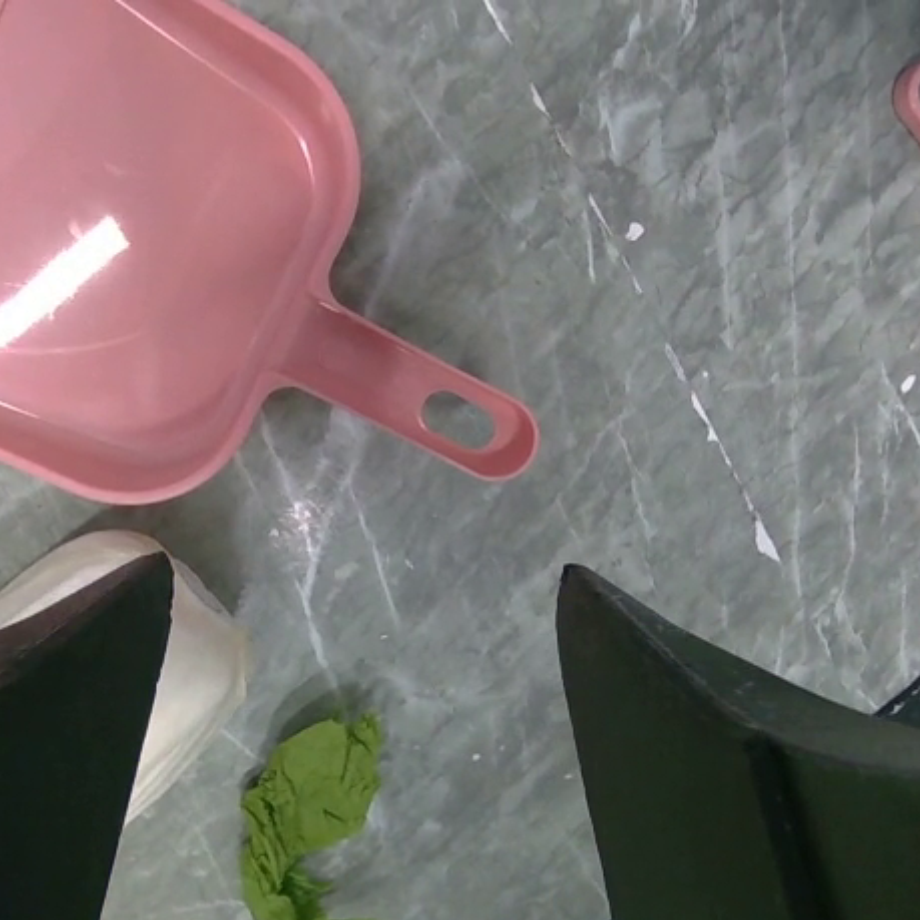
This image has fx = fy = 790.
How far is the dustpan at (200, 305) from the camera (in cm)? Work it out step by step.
Physical size ≈ 13.4 cm
Edges: (115, 501), (308, 58)
Size in pixels = √((308 − 115)² + (501 − 58)²) = 483 px
Depth = focal length × physical size / size in pixels = 790 × 13.4 / 483 = 21.9 cm
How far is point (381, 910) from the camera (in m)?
0.323
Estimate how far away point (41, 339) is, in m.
0.238
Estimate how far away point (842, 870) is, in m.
0.057
